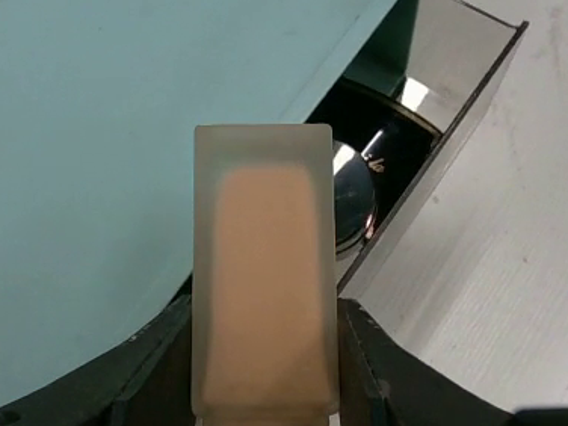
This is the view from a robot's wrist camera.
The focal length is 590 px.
The bottle at <265, 292> has a depth from the camera of 129 millimetres.
The segment joining the surface at <392, 163> and the bottle at <265, 292> has a length of 145 millimetres.
The surface at <401, 172> appears at a camera distance of 257 millimetres.
The surface at <438, 269> has a depth from the camera of 351 millimetres.
Seen from the camera, of the surface at <538, 269> and the surface at <145, 352> the further one is the surface at <538, 269>.
The camera sees the surface at <62, 265> at a depth of 208 millimetres.
The scene depth at the surface at <355, 352> is 105 millimetres.
Measured in 3D, the distance from the surface at <438, 269> to the surface at <62, 265> is 223 millimetres.
